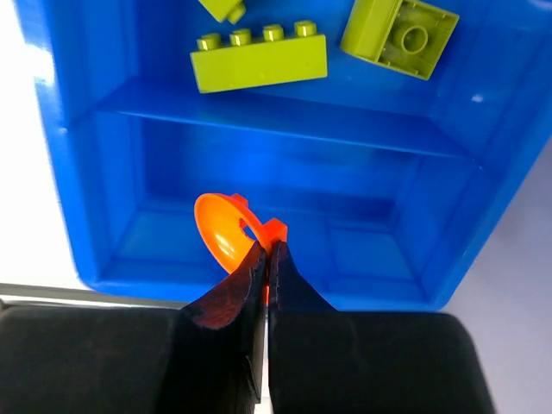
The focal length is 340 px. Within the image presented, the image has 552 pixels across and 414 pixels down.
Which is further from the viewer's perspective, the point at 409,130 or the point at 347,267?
the point at 347,267

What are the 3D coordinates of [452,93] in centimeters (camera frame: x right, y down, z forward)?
(9.6, -6.4, 19.1)

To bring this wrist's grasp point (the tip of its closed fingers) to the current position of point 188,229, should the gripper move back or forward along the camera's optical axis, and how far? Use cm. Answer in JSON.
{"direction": "forward", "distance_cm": 6.4}

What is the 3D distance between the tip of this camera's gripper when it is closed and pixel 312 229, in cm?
8.9

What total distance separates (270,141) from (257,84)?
5.6 centimetres

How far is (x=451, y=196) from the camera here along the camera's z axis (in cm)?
18.3

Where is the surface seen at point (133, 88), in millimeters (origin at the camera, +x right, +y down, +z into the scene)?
(-76, -59, 170)

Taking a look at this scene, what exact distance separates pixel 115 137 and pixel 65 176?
3.9 cm

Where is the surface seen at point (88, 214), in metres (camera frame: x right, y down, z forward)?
(-0.086, 0.004, 0.149)

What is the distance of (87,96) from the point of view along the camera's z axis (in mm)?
135

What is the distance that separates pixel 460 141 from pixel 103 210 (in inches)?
7.38

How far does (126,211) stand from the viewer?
19.8 cm

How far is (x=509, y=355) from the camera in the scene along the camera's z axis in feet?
0.766

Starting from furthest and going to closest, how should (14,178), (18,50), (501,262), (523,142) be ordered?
(501,262)
(14,178)
(18,50)
(523,142)

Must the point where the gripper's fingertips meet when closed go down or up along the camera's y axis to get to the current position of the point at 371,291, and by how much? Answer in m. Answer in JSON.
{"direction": "down", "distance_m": 0.031}

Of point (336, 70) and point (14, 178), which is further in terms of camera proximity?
point (14, 178)

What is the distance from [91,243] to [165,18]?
0.395 ft

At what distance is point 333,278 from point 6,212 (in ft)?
0.771

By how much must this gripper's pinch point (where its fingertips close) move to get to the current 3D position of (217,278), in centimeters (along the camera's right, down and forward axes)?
(-3.0, 2.1, 3.5)

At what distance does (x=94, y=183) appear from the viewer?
0.496ft

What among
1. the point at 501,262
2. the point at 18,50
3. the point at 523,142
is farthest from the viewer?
the point at 501,262

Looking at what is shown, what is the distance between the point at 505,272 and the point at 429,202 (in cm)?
9.7

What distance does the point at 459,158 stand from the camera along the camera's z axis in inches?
6.59

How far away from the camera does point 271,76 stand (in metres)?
0.165

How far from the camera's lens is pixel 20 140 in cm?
21.2

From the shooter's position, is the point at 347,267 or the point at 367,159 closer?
the point at 347,267

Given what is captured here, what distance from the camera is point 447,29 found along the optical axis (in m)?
0.165
